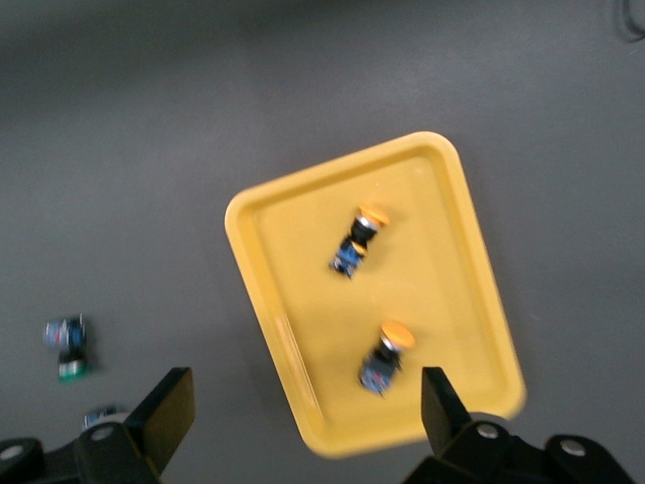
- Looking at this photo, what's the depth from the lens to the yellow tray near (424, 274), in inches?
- Maybe 17.7 in.
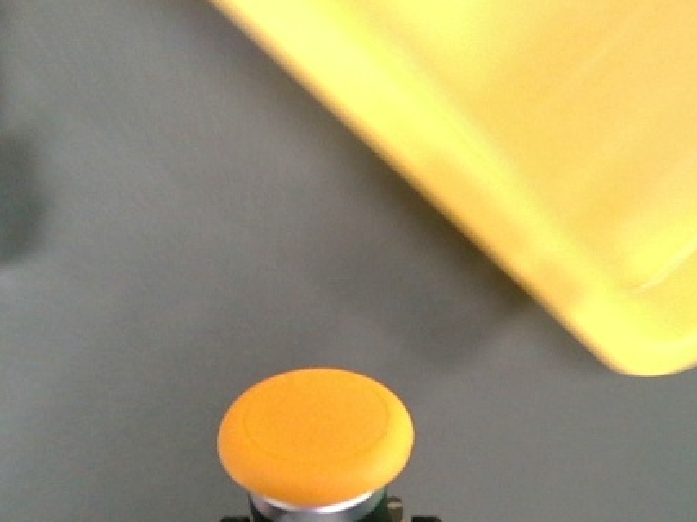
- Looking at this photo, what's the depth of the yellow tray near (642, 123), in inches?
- Maybe 8.9 in.
